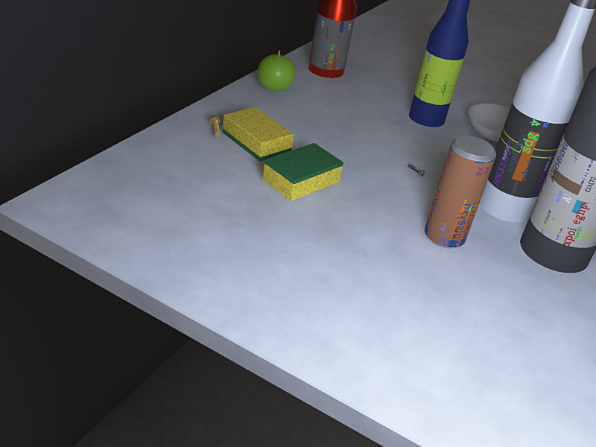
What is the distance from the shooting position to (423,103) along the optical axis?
3.693 ft

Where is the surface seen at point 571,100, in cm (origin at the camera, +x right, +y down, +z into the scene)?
(32.5, -14.6, 84.9)

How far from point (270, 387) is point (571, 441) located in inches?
49.36

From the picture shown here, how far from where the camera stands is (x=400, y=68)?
4.332 feet

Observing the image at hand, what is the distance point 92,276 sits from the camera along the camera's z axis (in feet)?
2.554

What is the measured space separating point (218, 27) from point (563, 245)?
873 millimetres

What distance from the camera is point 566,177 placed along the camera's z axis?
2.684ft

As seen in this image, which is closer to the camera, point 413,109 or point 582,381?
point 582,381

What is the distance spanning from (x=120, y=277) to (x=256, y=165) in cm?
29.1

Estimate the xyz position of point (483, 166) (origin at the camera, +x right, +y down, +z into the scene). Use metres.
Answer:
(0.211, -0.065, 0.809)

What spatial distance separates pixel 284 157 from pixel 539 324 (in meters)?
0.378

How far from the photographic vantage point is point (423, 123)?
1141mm

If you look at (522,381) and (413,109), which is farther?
(413,109)

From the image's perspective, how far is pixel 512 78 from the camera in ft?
4.457

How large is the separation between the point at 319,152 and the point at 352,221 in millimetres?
119

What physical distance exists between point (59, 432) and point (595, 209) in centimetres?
122.4

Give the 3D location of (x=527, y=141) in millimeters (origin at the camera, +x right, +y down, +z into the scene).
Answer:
(285, -101, 884)

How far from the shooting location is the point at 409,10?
5.225 feet

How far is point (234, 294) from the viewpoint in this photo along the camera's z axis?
75.8 centimetres

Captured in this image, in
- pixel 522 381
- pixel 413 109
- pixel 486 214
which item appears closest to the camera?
pixel 522 381

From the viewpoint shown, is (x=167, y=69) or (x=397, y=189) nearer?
(x=397, y=189)

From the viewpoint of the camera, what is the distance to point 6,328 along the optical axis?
1.251 m

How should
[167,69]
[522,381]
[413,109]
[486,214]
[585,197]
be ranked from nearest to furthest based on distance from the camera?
[522,381] → [585,197] → [486,214] → [413,109] → [167,69]
